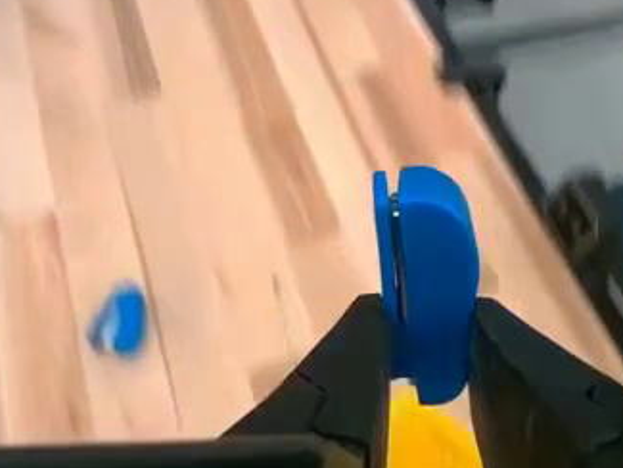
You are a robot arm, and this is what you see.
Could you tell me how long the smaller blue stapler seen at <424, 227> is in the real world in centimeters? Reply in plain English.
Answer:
About 4.0 cm, I think.
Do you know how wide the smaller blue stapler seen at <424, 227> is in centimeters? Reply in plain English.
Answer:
roughly 1.5 cm
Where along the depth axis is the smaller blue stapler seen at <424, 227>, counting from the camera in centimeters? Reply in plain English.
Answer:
9.5 cm from the camera.
